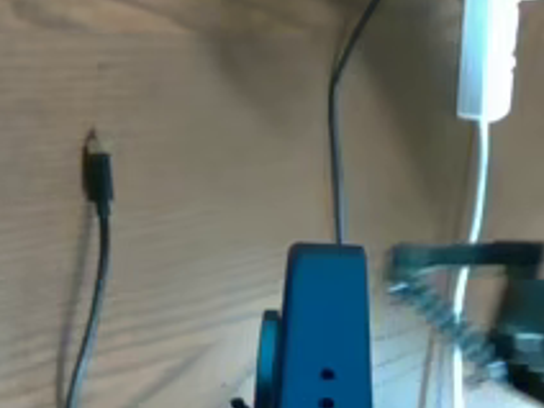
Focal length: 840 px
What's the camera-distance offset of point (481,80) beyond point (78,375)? The offset in depth of point (481,80) relative to point (78,375) is 0.243 metres.
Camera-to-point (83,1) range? Point (83,1) is at a depth of 0.378 metres.
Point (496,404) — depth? The z-distance from the camera to point (496,404) is 0.823 metres.
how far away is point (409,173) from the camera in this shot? Point (409,173) is at a depth of 0.634 metres.
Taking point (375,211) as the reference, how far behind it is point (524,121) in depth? How much farther point (524,121) is than point (375,211) from the camera: 0.187 metres.
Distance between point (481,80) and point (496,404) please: From point (481,80) to point (496,404) it is 0.344 metres.
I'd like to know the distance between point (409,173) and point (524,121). A string stretched from point (409,173) to point (524,121) would measure 0.218 metres.
